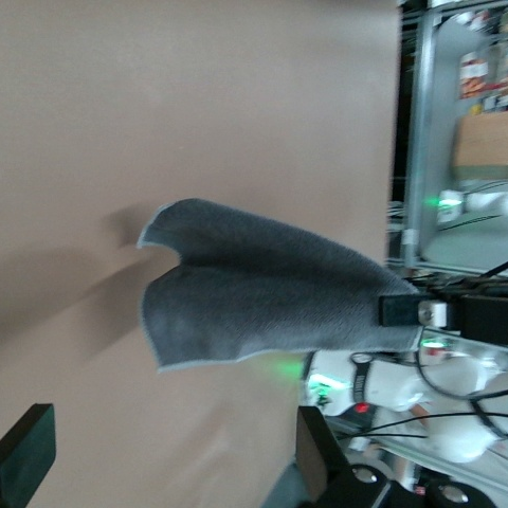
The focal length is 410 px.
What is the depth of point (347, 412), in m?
1.133
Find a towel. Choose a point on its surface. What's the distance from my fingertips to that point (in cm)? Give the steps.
Where the fingertips would meet: at (178, 413), depth: about 16.4 cm
Towel: at (265, 286), depth: about 38.5 cm
Ahead = object depth - fingertip depth = 38.5 - 16.4 = 22.1 cm
Right of the fingertips: about 6.7 cm
Down from the fingertips: about -3.6 cm
Total distance = sqrt(ahead^2 + right^2 + down^2) = sqrt(22.1^2 + 6.7^2 + (-3.6)^2) = 23.4 cm
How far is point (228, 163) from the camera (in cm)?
67.0
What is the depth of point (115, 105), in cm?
47.0
